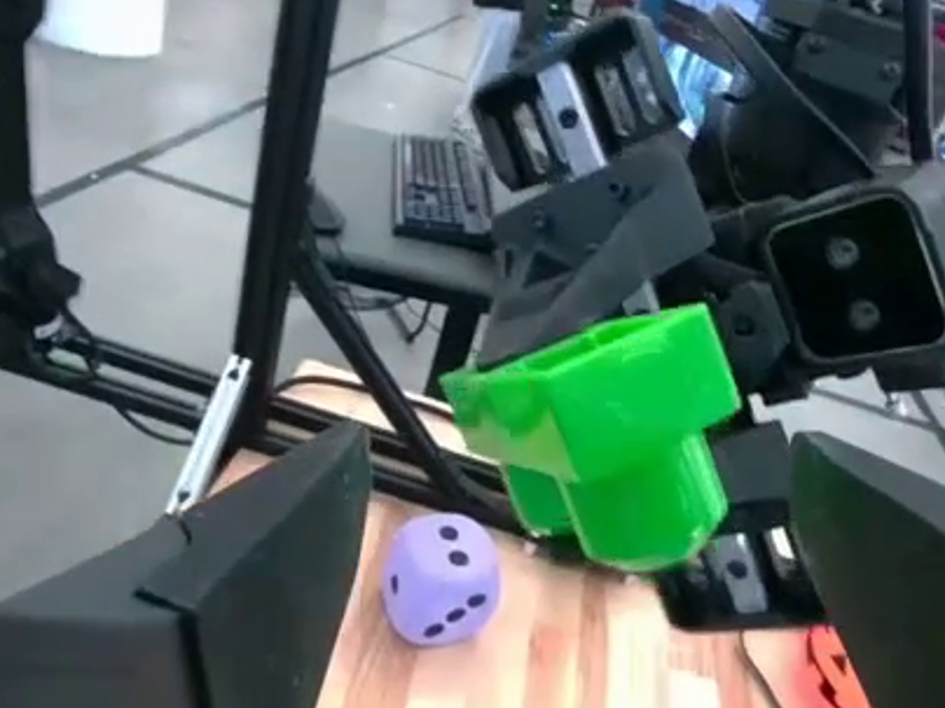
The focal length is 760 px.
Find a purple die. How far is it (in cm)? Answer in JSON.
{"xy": [440, 580], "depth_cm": 60.4}
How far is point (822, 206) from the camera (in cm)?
21.3
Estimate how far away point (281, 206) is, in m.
0.642
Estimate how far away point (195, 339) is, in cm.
229.0
